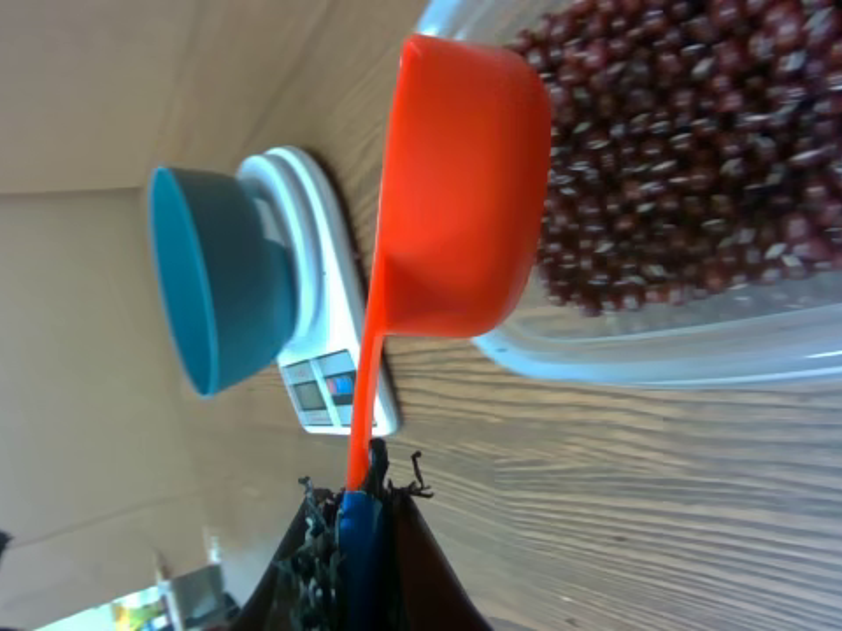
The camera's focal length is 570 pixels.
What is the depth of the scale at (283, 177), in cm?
41.7
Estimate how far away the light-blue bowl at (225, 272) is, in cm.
37.5
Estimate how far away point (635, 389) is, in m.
0.22
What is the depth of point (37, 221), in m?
1.03
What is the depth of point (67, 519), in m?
1.02
